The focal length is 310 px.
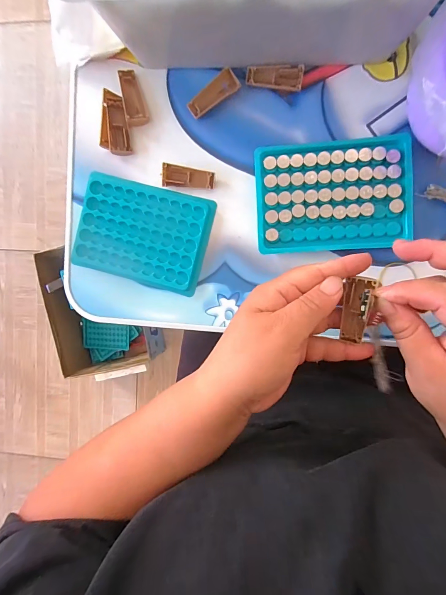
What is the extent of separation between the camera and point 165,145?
0.30m

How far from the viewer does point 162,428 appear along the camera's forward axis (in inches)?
8.93

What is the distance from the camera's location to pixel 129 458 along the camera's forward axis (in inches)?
9.19

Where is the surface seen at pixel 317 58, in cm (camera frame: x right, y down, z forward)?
(8.4, -21.4, 28.2)

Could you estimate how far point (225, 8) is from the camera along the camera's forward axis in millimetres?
219

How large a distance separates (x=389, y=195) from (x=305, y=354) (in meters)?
0.15

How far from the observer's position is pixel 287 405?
32.4 cm

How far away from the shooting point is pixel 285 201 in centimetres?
27.9

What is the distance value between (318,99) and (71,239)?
27.0cm

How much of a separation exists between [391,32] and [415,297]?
0.23 metres

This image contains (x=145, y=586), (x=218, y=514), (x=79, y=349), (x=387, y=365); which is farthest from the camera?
(x=79, y=349)

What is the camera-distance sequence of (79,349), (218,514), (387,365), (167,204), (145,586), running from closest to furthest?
(145,586) → (218,514) → (387,365) → (167,204) → (79,349)

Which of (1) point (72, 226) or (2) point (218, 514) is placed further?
(1) point (72, 226)

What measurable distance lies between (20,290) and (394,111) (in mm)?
963

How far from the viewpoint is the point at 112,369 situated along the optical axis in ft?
2.39

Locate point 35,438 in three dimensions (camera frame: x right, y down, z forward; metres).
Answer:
(-0.548, 0.411, 0.921)

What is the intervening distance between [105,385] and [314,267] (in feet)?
2.67

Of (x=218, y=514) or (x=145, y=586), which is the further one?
(x=218, y=514)

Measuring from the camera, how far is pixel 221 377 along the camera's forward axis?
202 millimetres

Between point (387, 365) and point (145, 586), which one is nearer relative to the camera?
point (145, 586)

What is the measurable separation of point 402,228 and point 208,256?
17.4 centimetres

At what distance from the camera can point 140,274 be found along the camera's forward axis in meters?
0.31

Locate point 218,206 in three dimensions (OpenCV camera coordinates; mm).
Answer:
(-5, -87, 300)
